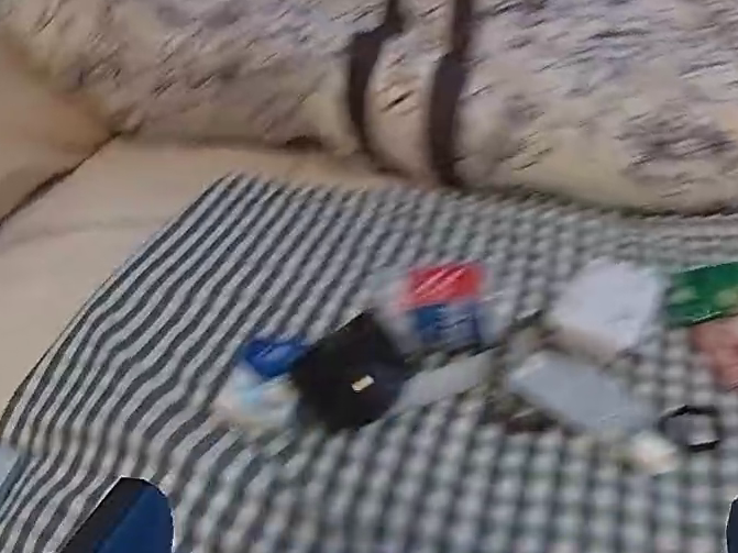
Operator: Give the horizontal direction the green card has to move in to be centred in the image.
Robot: Left.
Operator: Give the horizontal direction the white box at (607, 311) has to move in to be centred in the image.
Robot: Left.
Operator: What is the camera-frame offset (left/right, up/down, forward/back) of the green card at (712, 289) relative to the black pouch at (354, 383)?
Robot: 251 millimeters to the right, 58 millimeters up and 61 millimeters forward.
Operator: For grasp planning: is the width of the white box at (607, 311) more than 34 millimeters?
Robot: Yes.
